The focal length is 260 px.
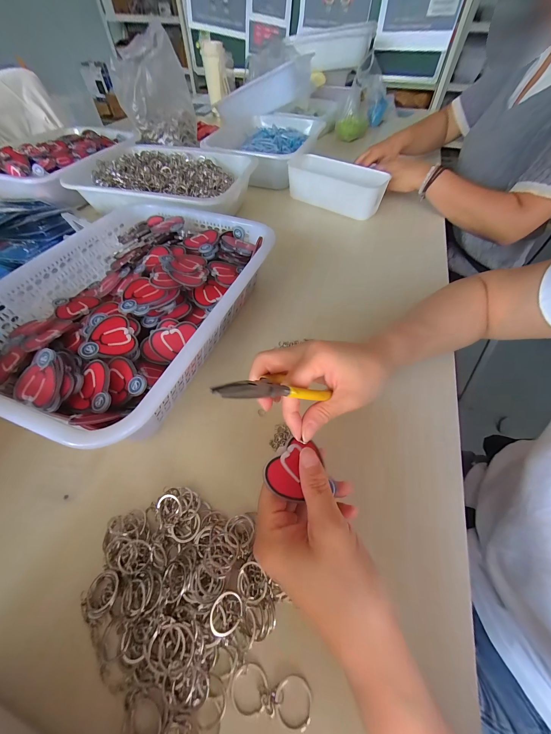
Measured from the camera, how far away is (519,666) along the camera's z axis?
0.868 ft

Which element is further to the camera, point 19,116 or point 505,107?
point 19,116

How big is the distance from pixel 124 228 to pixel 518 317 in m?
0.536

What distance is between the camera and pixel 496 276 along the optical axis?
0.961 feet

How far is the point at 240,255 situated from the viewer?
0.359 m

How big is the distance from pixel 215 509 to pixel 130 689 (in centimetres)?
11.4

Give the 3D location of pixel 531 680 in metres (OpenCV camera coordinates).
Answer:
(0.253, 0.311, 0.258)

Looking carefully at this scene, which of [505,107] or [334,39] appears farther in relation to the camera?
[334,39]

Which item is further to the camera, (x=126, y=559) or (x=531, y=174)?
(x=531, y=174)

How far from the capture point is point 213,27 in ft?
4.057

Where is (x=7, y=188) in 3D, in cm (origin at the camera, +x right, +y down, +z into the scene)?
(-52.7, -35.1, 51.3)

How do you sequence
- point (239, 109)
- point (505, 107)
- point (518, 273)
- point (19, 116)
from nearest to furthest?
1. point (518, 273)
2. point (505, 107)
3. point (239, 109)
4. point (19, 116)

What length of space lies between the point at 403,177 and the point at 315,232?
0.222 metres

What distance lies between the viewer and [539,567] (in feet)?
0.642

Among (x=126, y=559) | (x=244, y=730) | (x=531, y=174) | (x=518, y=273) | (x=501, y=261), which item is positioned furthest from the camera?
(x=501, y=261)

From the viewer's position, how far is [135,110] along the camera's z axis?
632 mm

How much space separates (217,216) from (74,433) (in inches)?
13.63

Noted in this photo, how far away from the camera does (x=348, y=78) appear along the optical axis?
99.5 cm

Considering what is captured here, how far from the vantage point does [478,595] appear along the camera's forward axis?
0.293 metres

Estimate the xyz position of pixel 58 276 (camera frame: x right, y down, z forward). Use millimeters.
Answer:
(-289, -121, 347)

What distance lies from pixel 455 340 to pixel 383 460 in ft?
0.542

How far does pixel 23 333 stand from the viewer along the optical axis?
0.294 m

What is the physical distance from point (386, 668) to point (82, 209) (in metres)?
0.770
